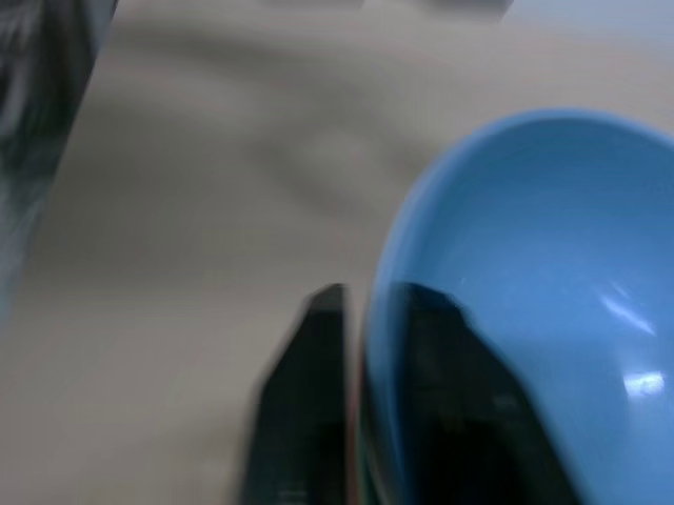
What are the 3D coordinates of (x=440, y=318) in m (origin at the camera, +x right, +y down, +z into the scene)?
(0.019, 0.012, 0.074)

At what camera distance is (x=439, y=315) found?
0.07 meters

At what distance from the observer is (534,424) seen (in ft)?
0.20

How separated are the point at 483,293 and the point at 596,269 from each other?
47mm

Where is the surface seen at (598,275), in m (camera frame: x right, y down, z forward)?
(0.090, 0.008, 0.138)

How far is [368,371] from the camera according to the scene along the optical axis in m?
0.07

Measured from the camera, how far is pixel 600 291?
0.455 feet

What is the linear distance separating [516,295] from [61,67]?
3.561 ft

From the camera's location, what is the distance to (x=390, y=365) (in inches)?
2.86

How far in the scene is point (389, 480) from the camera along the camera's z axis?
65mm

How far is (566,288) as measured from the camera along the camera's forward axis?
0.14 metres

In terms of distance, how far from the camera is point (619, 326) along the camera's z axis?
139mm

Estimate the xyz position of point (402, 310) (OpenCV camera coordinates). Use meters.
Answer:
(0.013, 0.011, 0.078)

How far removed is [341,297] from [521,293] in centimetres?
7.5

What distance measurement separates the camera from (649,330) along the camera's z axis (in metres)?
0.14
